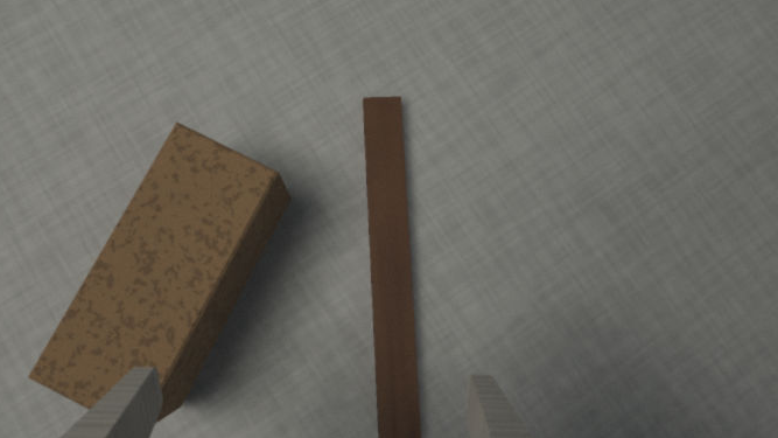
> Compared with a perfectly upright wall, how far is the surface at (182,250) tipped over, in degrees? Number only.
90
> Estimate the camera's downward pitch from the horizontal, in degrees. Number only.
80
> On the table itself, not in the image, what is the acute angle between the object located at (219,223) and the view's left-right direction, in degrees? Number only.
64
